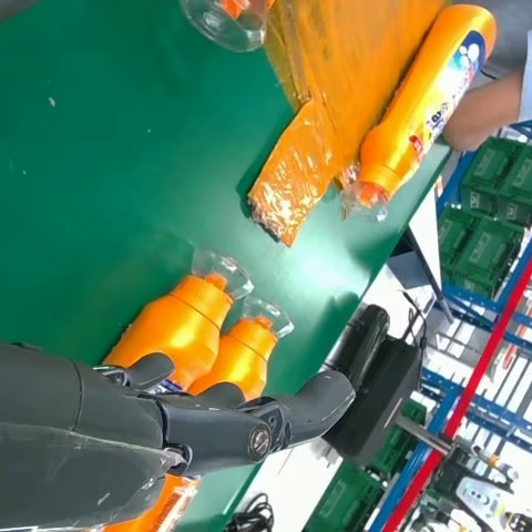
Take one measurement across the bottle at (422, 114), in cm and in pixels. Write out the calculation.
Real size ~ 6.8 cm
Edges: (394, 97), (442, 127)
Apparent size = sqrt((442 - 394)**2 + (127 - 97)**2) = 57 px
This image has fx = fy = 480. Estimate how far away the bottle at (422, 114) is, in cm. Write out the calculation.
Depth = focal length * real size / apparent size = 480 * 6.8 / 57 = 57.3 cm
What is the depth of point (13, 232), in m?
0.299
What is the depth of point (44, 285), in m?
0.331
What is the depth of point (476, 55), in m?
0.573
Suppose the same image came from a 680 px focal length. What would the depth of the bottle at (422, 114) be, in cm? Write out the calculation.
Depth = focal length * real size / apparent size = 680 * 6.8 / 57 = 81.1 cm
